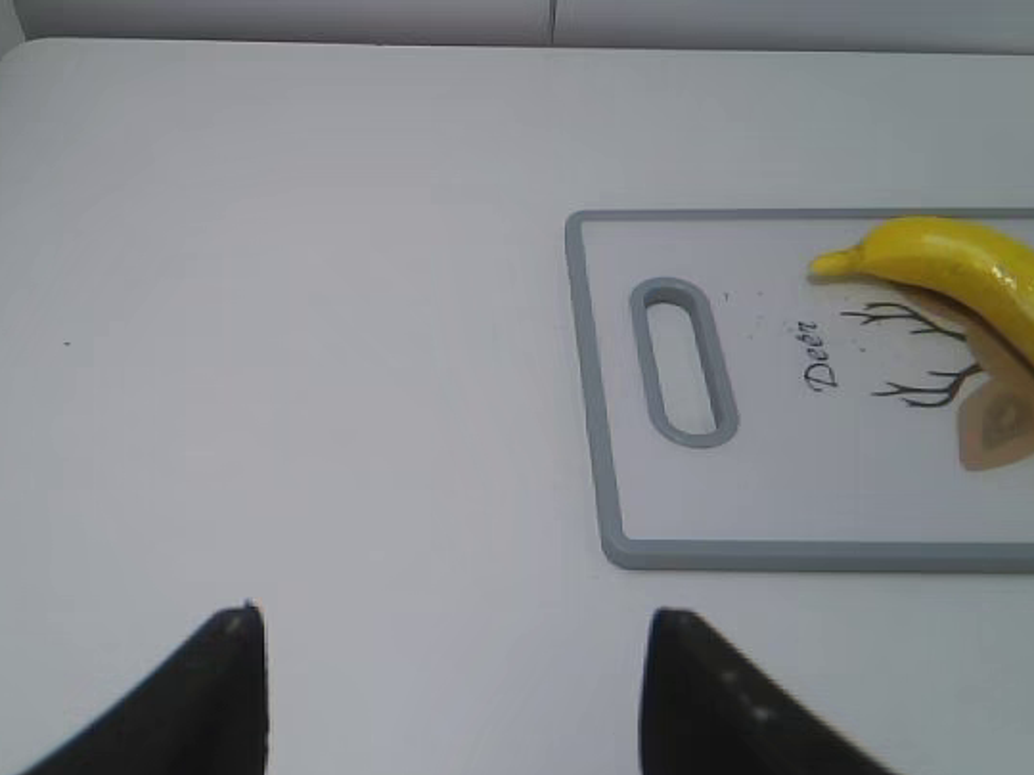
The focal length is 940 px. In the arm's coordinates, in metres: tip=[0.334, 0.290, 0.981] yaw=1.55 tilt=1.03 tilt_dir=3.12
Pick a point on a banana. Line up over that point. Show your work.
Banana: at (958, 268)
Spot straight below the gripper: below the image
Gap right in the image ≈ 0.251 m
Gap up in the image ≈ 0.301 m
Image right, in the arm's axes = (cos(yaw), sin(yaw)) = (cos(1.55), sin(1.55)) = (0.021, 1.000)
Image up, in the arm's axes = (-sin(yaw), cos(yaw)) = (-1.000, 0.021)
Move = gap right × image right + gap up × image up = 0.251 × (0.021, 1.000) + 0.301 × (-1.000, 0.021) = (-0.296, 0.257) m
Target = tip + move = (0.334, 0.290) + (-0.296, 0.257) = (0.038, 0.547) m
Distance to move = √((-0.296)² + 0.257²) = 0.392 m
Lined up before moving (within 0.02 m)? 0.392 ≥ 0.02, so no
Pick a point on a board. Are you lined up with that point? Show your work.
Board: at (814, 555)
Spot straight below the gripper: below the image
Gap right in the image ≈ 0.153 m
Gap up in the image ≈ 0.151 m
Image right, in the arm's axes = (cos(yaw), sin(yaw)) = (cos(1.55), sin(1.55)) = (0.021, 1.000)
Image up, in the arm's axes = (-sin(yaw), cos(yaw)) = (-1.000, 0.021)
Move = gap right × image right + gap up × image up = 0.153 × (0.021, 1.000) + 0.151 × (-1.000, 0.021) = (-0.148, 0.156) m
Target = tip + move = (0.334, 0.290) + (-0.148, 0.156) = (0.186, 0.446) m
Distance to move = √((-0.148)² + 0.156²) = 0.215 m
Lined up (within 0.02 m)? 0.215 ≥ 0.02, so no
